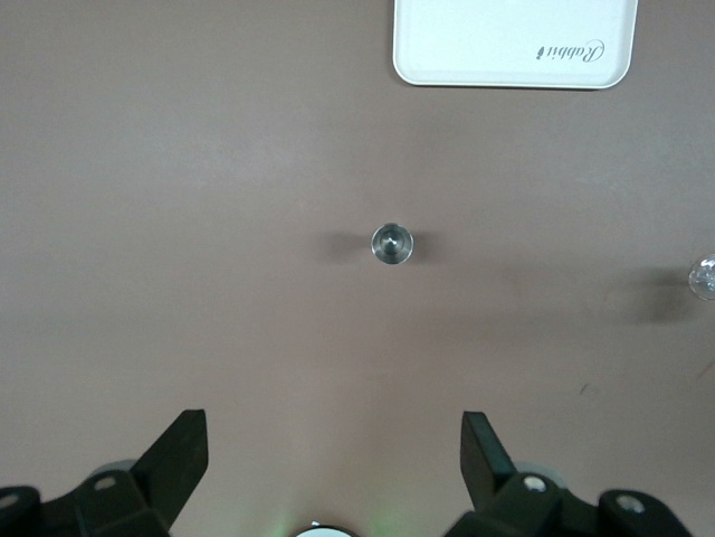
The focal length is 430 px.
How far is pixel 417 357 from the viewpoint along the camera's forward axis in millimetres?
642

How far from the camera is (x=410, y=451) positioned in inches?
26.26

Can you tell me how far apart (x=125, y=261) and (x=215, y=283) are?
13.5 centimetres

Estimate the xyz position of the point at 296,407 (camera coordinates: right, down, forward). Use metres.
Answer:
(-0.098, 0.205, 0.660)

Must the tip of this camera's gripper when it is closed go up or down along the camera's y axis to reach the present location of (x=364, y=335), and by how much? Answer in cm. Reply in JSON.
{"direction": "down", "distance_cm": 2.8}

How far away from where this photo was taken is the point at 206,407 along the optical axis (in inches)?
26.11

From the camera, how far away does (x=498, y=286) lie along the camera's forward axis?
0.62 metres

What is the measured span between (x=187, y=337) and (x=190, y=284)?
3.18 inches

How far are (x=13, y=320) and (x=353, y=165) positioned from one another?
56.0cm

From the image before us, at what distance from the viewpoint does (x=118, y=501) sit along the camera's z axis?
0.323ft

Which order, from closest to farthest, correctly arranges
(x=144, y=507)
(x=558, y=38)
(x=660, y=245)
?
(x=144, y=507) < (x=558, y=38) < (x=660, y=245)

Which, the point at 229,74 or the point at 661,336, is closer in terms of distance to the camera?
the point at 229,74

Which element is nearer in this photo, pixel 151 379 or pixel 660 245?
pixel 660 245

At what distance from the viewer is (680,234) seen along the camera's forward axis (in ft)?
1.98

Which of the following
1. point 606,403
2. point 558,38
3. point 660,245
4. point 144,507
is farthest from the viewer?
point 606,403

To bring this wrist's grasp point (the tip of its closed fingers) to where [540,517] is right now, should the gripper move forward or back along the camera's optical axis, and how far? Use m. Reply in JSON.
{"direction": "back", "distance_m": 0.072}

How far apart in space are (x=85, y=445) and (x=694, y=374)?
3.079 feet

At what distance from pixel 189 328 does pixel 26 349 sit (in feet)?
0.84

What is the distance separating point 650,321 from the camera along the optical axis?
2.046ft

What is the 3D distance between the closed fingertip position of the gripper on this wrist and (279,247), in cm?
47.8

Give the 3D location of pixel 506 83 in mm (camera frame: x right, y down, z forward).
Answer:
(194, -252, 573)

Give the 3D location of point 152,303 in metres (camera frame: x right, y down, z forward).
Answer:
(-0.308, 0.045, 0.638)

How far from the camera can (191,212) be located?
0.61 meters

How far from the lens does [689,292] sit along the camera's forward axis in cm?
61.5

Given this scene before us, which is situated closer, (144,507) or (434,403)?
(144,507)

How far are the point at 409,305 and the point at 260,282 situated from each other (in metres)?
0.22

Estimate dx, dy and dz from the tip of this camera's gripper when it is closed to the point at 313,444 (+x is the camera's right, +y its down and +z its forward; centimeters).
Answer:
(-6.4, 20.3, 50.5)
